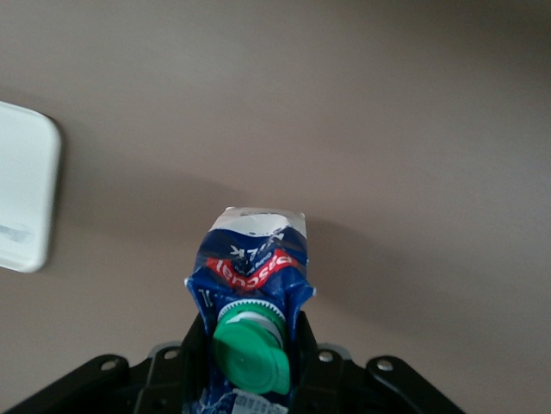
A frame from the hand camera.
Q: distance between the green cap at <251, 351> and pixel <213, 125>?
32.9 cm
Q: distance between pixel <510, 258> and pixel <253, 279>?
40.6 cm
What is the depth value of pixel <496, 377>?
45.0 cm
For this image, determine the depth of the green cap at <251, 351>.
12.5 cm
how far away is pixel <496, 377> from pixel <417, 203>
27.0 cm
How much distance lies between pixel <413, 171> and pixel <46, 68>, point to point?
46.6 cm
